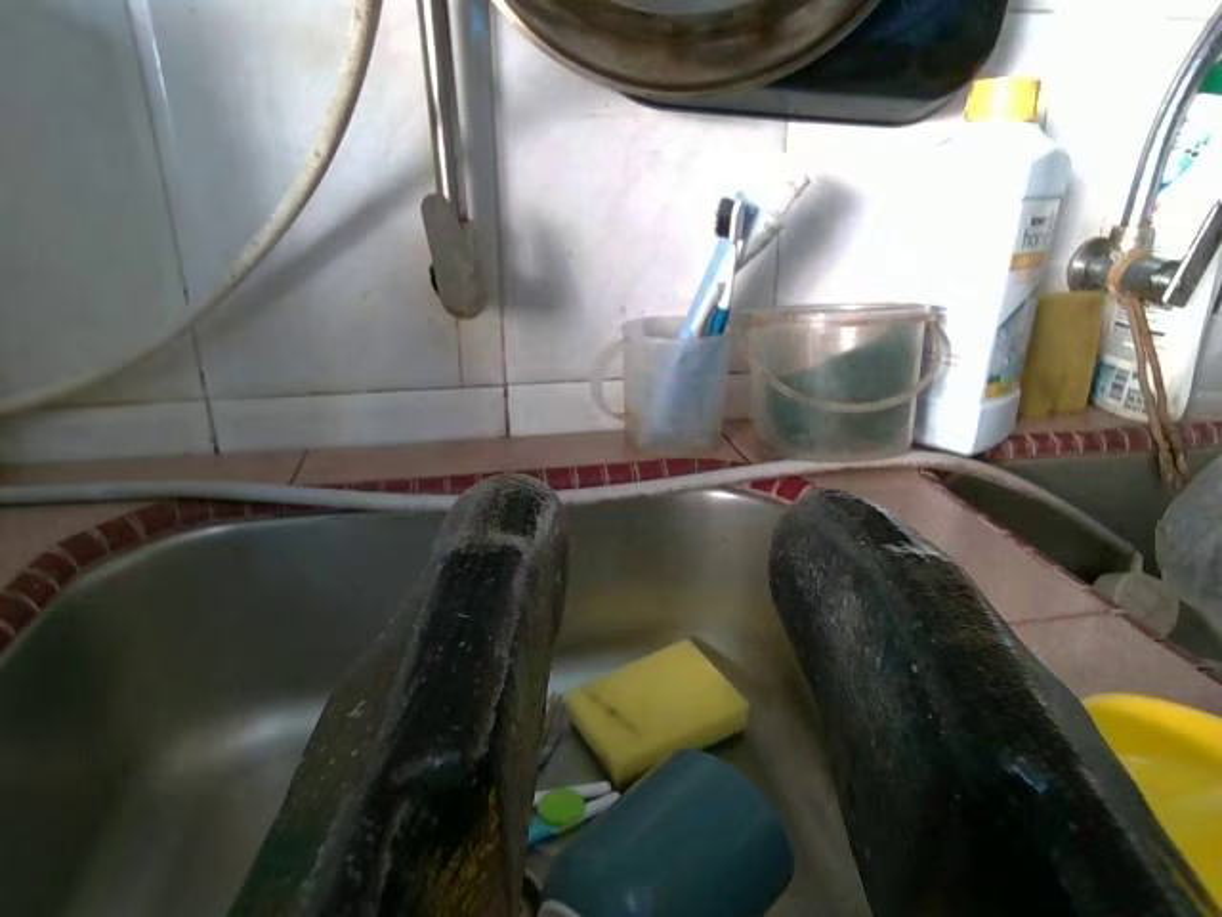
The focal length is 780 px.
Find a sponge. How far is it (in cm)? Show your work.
Location: (669, 702)
Endpoints: (586, 742), (724, 680)
Apparent size = √((724 − 586)² + (742 − 680)²) = 151 px
True size ≈ 9.2 cm
Depth = focal length × true size / apparent size = 780 × 9.2 / 151 = 47.5 cm
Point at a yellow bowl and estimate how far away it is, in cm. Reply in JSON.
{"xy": [1169, 744], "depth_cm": 18.1}
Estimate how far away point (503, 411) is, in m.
0.519
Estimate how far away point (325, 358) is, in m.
0.483
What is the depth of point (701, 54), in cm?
42.0
